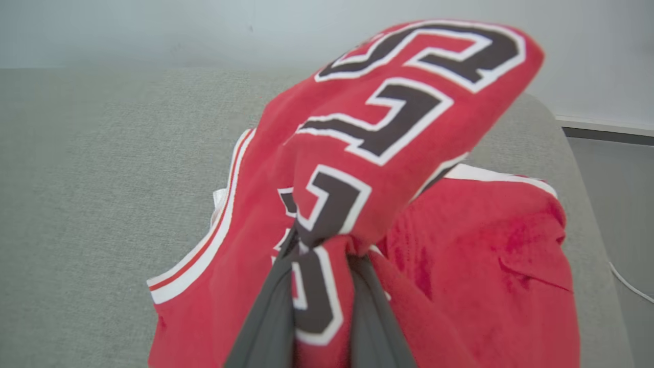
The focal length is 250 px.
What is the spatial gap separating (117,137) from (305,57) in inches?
16.42

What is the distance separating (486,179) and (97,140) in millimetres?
393

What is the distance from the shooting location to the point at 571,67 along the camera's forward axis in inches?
19.56

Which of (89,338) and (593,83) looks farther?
(593,83)

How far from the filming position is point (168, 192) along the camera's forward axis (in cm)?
23.1

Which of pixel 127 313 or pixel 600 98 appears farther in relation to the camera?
pixel 600 98

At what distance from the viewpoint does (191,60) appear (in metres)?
0.601

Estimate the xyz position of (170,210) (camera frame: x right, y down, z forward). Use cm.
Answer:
(-14.1, 2.4, 22.5)

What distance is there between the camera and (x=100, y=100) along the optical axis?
1.000ft

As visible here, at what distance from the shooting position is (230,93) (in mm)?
298

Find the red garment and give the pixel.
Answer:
[409,128]

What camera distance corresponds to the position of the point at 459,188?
0.203m

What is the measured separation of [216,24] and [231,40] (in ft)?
0.136

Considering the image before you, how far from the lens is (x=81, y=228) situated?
218mm

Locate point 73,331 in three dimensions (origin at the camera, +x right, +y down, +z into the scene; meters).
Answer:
(-0.202, 0.119, 0.188)

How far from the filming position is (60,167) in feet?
0.830

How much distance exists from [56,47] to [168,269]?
0.818 meters

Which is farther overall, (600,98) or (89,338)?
(600,98)
